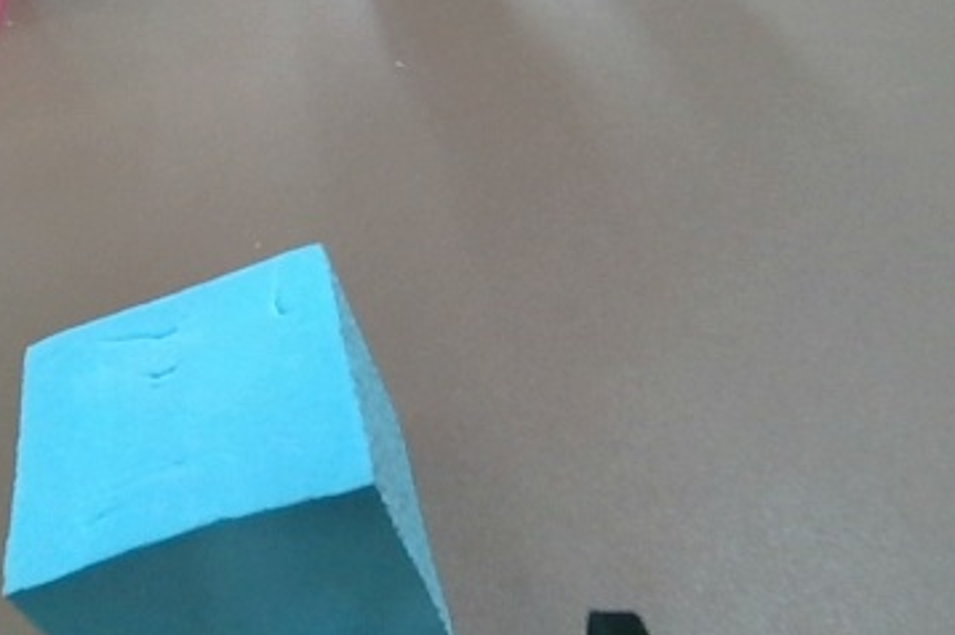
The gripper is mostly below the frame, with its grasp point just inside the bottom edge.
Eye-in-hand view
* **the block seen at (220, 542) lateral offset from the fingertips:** 1.1 cm left
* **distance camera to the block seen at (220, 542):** 16.5 cm
